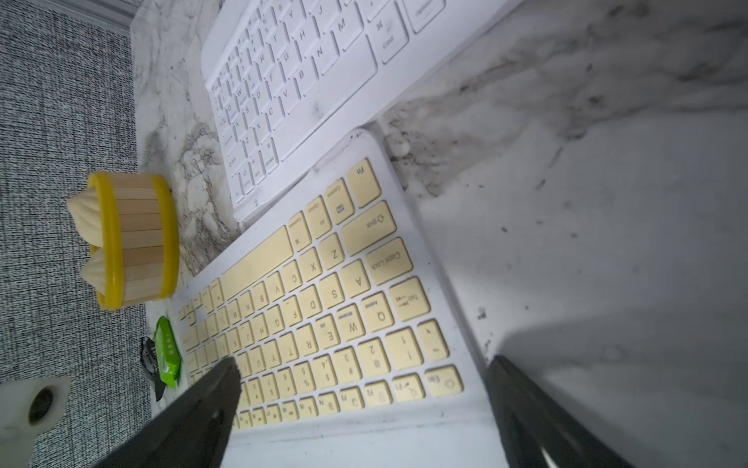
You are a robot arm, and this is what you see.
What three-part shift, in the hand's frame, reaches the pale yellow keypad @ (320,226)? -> Left: 24mm, up: 29mm and forward: 58mm
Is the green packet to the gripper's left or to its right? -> Left
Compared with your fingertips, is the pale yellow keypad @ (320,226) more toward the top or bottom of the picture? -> Top
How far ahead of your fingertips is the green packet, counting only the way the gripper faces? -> Roughly 157mm
